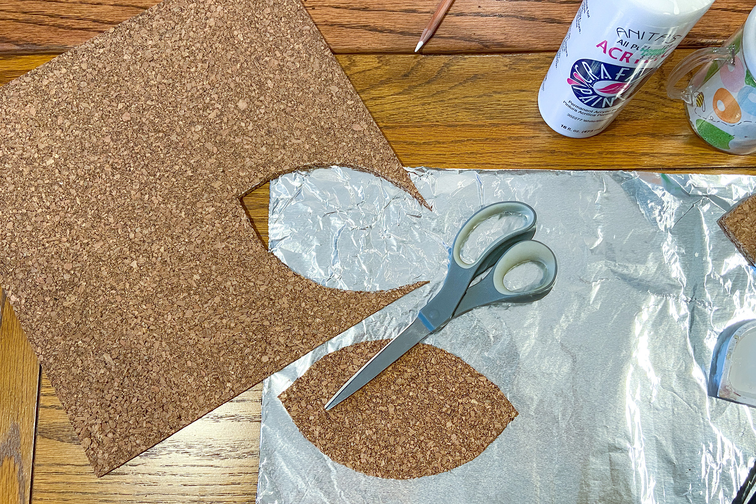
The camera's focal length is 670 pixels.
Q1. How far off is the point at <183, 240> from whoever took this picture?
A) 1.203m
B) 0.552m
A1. B

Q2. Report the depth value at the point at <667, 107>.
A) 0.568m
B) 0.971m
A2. A

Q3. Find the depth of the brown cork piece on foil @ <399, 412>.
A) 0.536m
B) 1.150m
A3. A

